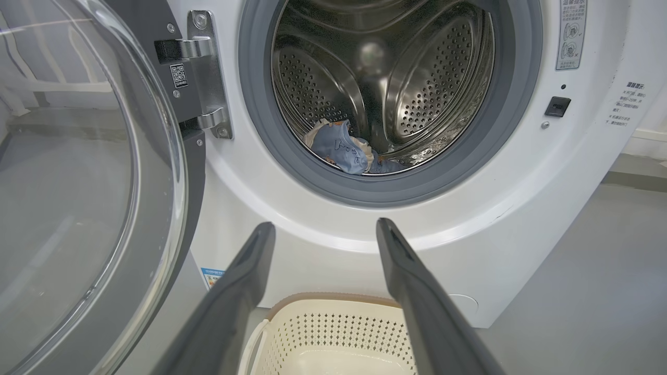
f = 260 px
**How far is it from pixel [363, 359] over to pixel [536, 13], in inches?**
21.1 in

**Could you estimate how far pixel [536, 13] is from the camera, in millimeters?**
220 mm

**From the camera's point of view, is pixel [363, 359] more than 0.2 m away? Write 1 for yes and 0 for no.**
1

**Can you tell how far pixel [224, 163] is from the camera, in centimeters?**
33.4 cm

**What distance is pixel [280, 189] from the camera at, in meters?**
0.353 m

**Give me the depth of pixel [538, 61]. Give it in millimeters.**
241 mm

